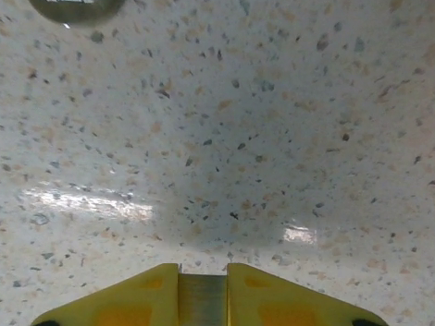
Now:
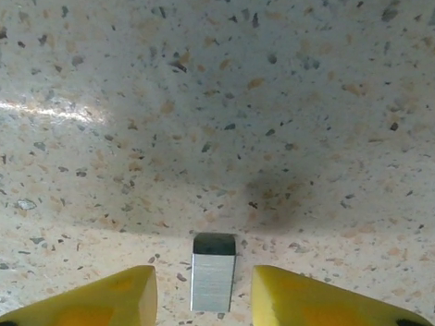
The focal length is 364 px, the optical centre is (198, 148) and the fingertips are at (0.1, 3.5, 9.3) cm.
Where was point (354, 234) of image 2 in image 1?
[331, 244]
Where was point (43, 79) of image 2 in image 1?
[61, 108]
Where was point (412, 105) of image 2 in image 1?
[357, 118]
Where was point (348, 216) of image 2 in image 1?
[322, 225]
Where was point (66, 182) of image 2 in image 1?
[74, 197]
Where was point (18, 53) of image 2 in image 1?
[44, 88]
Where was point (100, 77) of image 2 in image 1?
[103, 104]
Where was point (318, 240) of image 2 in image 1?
[298, 252]
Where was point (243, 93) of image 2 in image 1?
[216, 113]
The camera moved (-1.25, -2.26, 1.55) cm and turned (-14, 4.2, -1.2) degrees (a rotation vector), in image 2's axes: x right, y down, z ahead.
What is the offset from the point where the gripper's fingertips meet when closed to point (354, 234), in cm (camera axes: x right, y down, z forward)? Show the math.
Match in image 1: (331, 244)
Lens distortion: small
Corrected for the turn = (331, 244) rotated by (14, -4.2, 1.2) degrees = (297, 154)
Shift in y = 154 - 234 = -80 px
Pixels from centre = 154 - 148 = 6 px
Depth = (focal length * move down - pixels from centre * move ahead) / shift = (364 * (-2.26) - 6 * 1.55) / (-80) = (-822.64 - 9.3) / (-80) = -831.94 / (-80) = 10.4 cm
Right of the camera = (x - centre x) * depth / focal length = (354 - 198) * 10.4 / 364 = 4.5 cm
Down from the camera = (y - centre y) * depth / focal length = (234 - 148) * 10.4 / 364 = 2.5 cm
From the fingertips = (right, down, depth) - fingertips = (4.5, 2.5, 10.4) - (0.1, 3.5, 9.3) = (4.4, -1.0, 1.1) cm
Between the fingers? maybe
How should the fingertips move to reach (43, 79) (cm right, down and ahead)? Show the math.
Match in image 1: (61, 108)
Lens distortion: small
Corrected for the turn = (61, 108) rotated by (14, -4.2, 1.2) degrees = (22, 7)
Shift in y = 7 - 79 = -72 px
Pixels from centre = 7 - 148 = -141 px
Depth = (focal length * move down - pixels from centre * move ahead) / shift = (364 * (-2.26) - (-141) * 1.55) / (-72) = (-822.64 - (-218.55)) / (-72) = -604.09 / (-72) = 8.4 cm
Right of the camera = (x - centre x) * depth / focal length = (43 - 198) * 8.4 / 364 = -3.6 cm
Down from the camera = (y - centre y) * depth / focal length = (79 - 148) * 8.4 / 364 = -1.6 cm
From the fingertips = (right, down, depth) - fingertips = (-3.6, -1.6, 8.4) - (0.1, 3.5, 9.3) = (-3.7, -5.1, -0.9) cm
Between the fingers? no
